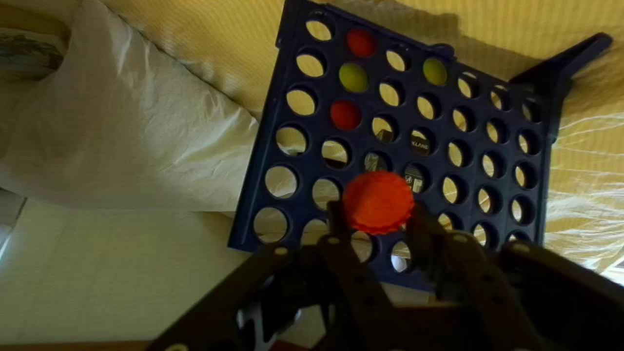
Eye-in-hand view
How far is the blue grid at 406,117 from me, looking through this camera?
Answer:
26.5 centimeters
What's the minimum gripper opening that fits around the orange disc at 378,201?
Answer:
3.2 centimeters
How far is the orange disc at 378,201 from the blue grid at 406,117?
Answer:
12.6 centimeters
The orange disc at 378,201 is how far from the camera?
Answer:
15.9 centimeters
